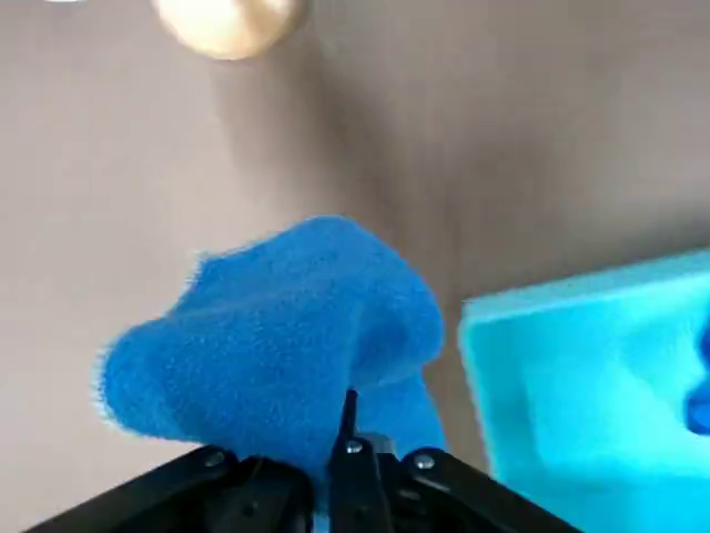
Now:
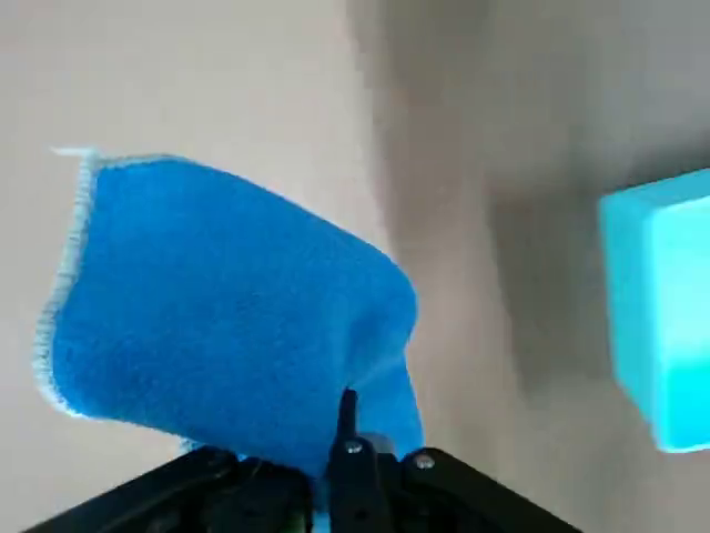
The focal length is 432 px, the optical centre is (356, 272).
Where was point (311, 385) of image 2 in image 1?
moved
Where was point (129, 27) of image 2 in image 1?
[66, 143]
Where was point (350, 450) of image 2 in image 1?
on the gripper
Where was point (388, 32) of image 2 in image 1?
[269, 150]
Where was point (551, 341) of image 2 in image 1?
hidden
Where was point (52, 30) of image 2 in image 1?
[11, 146]
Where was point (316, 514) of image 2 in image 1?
on the gripper
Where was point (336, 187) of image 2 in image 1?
hidden
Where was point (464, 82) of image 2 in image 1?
[336, 193]
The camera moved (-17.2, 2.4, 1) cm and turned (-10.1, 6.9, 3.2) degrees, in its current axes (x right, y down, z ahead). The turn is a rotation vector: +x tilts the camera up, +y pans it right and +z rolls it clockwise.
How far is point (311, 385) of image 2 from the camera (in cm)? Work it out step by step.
Match in image 1: it moved, so can't triangulate
Estimated depth ≈ 11.3 cm
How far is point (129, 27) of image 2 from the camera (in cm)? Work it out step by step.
Match in image 1: (66, 143)
Lens distortion: small
Corrected for the turn = (66, 143) rotated by (10.1, -6.9, -3.2) degrees = (-54, 57)
Shift in x = -54 - 129 = -183 px
Pixels from centre = -54 - 356 = -410 px
Depth = (focal length × move right - pixels from centre × move ahead) / shift = (432 × (-17.2) - (-410) × 1) / (-183) = (-7430.4 - (-410)) / (-183) = -7020.4 / (-183) = 38.4 cm
